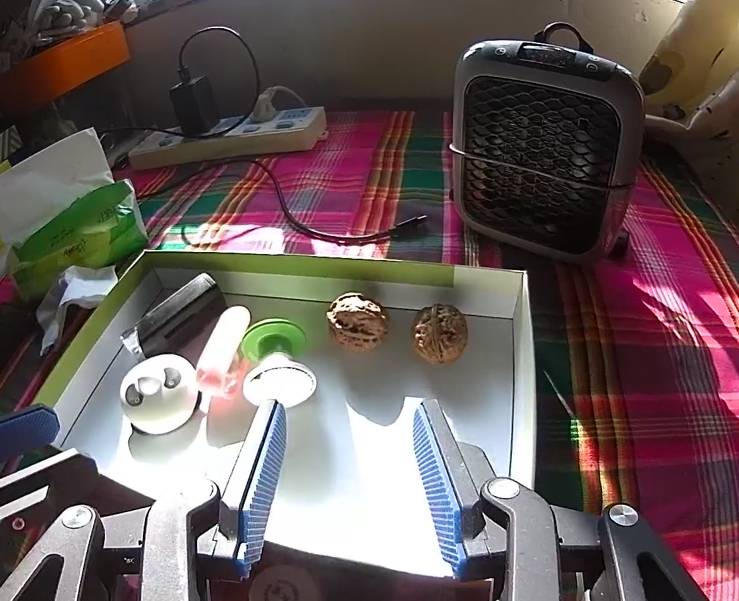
Give me the depth of the surface at x=182, y=37. [inches]
Answer: Roughly 19.7 inches.
How far do you reckon the surface at x=56, y=368 is from the surface at x=173, y=285? [inches]
Answer: Roughly 4.1 inches.
What distance is the surface at x=56, y=368 from the camera at? [inches]
Answer: Roughly 7.0 inches.
Based on this photo, what's the distance between the surface at x=250, y=517 and the surface at x=546, y=464? [inches]
Answer: Roughly 5.6 inches.
What's the camera depth reading for the surface at x=546, y=464? [inches]
Answer: Roughly 6.4 inches.
